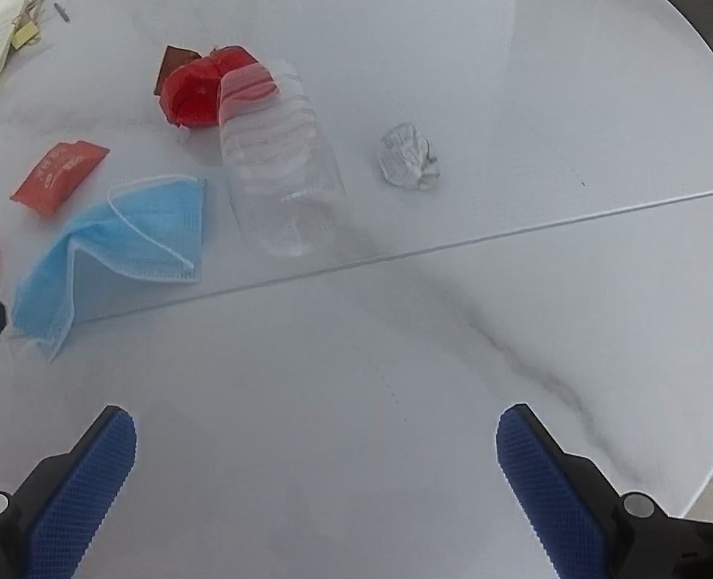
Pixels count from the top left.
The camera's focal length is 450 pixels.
**How far is the grey crumpled ball near (409, 158) from the mask near (126, 250)? In meters, please. Tell me briefly.**
It's about 0.173 m.

**What is the direct line distance between the spot at (290, 42) and the bottle near (280, 169)? In meters, please. Tell me briefly.**
Just about 0.225 m.

**camera to the mask near (126, 250) distance pls
In meters, please. Tell me briefly.**
0.233 m.

**So how far away from us is the bottle near (280, 169) in this picture? In meters, please. Tell me briefly.**
Somewhere near 0.217 m.

**Say how far the spot at (7, 337) is from the spot at (461, 131). In meters, please. Tell me briefly.**
I'd say 0.349 m.

**How much distance separates the camera from the grey crumpled ball near (409, 158)? In meters, please. Tell me briefly.**
About 0.259 m from the camera.

